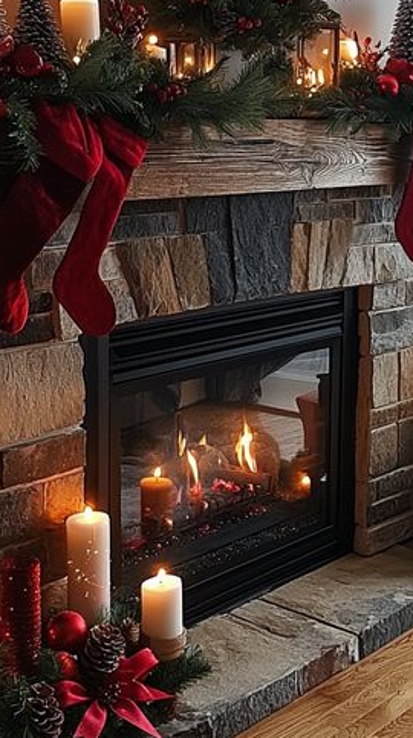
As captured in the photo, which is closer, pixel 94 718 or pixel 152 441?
pixel 94 718

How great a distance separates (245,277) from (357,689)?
1093mm

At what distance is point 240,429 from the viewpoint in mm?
3250

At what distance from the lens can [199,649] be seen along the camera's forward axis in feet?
8.68

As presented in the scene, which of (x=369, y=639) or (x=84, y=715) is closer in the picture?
(x=84, y=715)

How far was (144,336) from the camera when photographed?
109 inches

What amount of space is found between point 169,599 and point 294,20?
1556 mm

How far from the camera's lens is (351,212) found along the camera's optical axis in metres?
3.26

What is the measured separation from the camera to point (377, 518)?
3568 mm

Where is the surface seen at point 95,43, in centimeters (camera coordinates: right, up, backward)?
(-21, 63, -216)

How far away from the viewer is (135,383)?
2794 millimetres

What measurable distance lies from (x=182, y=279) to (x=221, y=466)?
27.5 inches

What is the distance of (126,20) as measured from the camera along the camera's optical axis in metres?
2.47

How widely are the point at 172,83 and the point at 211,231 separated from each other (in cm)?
55

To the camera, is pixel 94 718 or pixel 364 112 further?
pixel 364 112

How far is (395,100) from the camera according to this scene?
9.88ft

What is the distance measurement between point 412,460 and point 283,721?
120cm

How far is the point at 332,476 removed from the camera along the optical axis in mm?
3484

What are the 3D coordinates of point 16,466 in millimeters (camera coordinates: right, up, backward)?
(-419, -213, -2490)

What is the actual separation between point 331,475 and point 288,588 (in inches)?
15.7

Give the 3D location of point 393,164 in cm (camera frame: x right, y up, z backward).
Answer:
(54, 59, -323)
